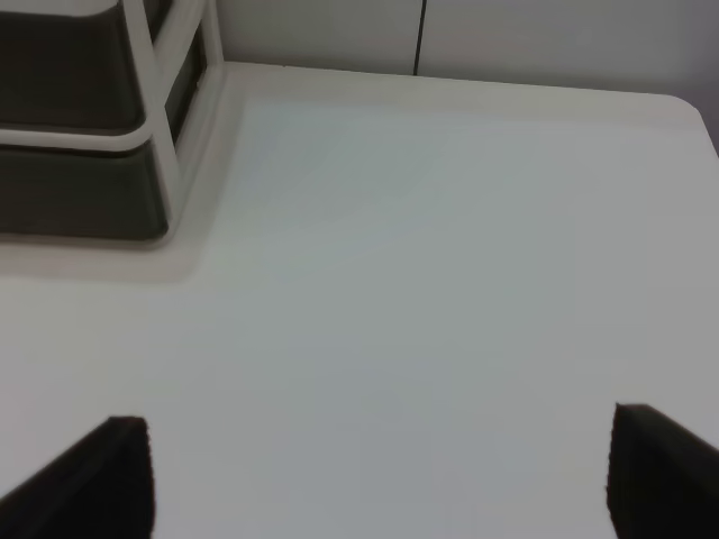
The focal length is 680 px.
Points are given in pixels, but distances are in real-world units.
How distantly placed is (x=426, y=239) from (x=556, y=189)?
0.13 metres

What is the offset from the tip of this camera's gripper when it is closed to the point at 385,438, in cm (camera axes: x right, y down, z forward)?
(1.2, 7.1, 29.0)

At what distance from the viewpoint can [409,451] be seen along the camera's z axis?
407mm

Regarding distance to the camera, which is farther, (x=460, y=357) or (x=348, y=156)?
(x=348, y=156)

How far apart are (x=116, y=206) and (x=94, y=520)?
15.36 inches

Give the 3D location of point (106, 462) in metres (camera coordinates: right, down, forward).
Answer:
(-0.038, 0.028, 0.103)

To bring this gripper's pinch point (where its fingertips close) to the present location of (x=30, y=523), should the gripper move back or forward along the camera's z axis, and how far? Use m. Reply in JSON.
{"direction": "back", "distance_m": 0.034}

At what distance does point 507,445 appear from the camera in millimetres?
414

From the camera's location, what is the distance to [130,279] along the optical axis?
18.50 inches

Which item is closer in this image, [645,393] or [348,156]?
[645,393]

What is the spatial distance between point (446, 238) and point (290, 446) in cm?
20.4

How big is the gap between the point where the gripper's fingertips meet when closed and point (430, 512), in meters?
0.29

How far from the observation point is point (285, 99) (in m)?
0.62

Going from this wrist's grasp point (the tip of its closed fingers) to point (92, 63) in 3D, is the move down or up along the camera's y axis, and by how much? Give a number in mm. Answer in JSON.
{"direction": "up", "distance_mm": 145}

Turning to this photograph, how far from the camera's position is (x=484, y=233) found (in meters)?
0.53

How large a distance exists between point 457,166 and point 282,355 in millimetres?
237

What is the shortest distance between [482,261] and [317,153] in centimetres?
16.9

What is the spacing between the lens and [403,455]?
405 mm

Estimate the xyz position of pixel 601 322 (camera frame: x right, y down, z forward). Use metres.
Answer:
(0.167, 0.036, 0.480)

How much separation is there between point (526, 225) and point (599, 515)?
22.7 centimetres

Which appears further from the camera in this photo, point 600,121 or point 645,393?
point 600,121

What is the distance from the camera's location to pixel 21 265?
0.47 meters

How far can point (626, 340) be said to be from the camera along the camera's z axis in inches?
18.58

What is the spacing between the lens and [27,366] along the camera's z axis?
42.1 cm

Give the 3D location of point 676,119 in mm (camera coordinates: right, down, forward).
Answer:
(295, -142, 648)
